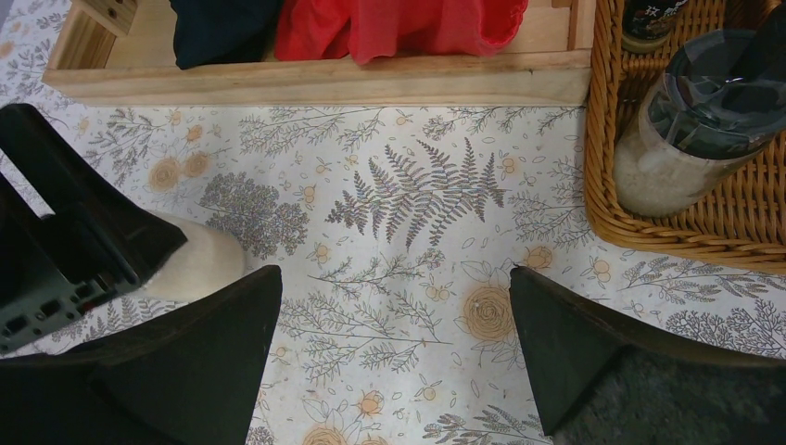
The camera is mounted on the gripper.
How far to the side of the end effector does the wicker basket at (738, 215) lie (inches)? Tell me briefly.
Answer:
Roughly 9.3 inches right for the wicker basket at (738, 215).
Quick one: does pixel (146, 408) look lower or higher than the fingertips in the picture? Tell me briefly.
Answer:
In the picture, pixel (146, 408) appears lower than the fingertips.
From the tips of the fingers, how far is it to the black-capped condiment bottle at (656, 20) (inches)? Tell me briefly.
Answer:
11.3 inches from the fingertips.
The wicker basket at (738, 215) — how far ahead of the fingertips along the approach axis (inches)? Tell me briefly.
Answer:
3.9 inches along the approach axis.
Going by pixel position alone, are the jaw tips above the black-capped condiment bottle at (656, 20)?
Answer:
No.
